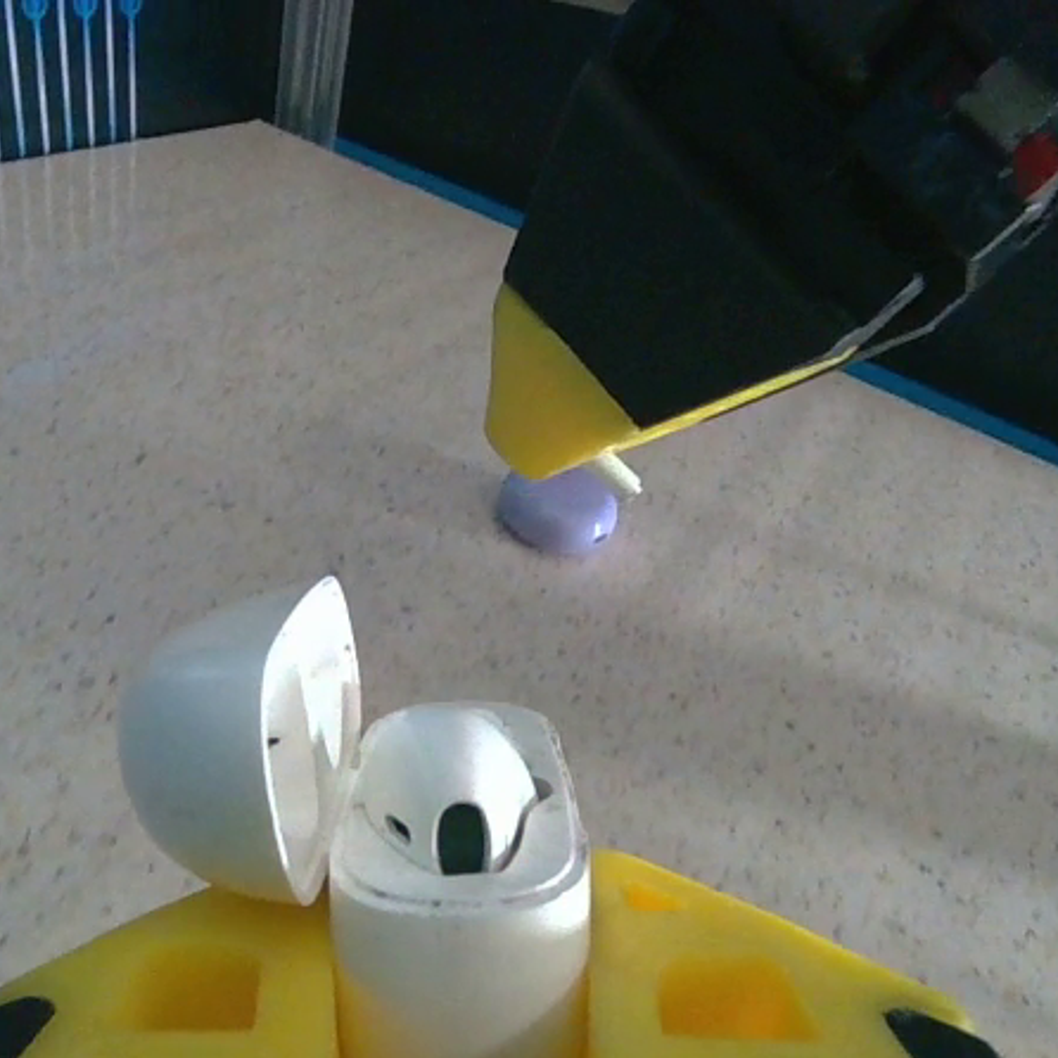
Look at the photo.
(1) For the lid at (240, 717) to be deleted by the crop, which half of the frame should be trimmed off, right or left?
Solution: Left
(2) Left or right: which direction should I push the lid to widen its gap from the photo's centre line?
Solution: Left
